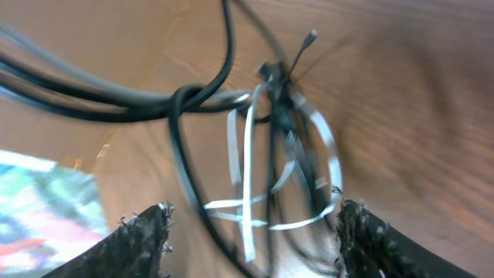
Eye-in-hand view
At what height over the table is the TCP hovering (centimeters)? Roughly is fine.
The drop is 22 centimeters.

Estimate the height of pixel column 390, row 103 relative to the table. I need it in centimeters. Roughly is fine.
Its height is 0 centimeters.

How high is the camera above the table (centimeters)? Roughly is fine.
It's 30 centimeters up.

